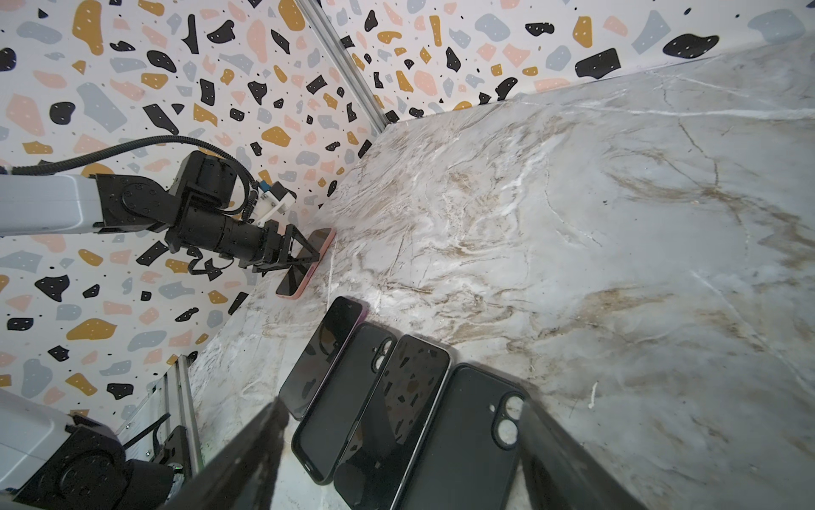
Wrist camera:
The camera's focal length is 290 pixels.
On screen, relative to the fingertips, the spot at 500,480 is lower.
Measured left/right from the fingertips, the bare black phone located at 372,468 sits 2.4 cm to the left.
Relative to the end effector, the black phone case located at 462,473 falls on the right.
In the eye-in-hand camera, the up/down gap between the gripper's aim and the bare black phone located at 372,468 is 18.8 cm down.
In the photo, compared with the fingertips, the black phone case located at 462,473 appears lower.
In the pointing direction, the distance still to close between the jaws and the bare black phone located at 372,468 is 8.5 cm.
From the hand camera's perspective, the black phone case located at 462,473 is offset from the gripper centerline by 15.4 cm down.
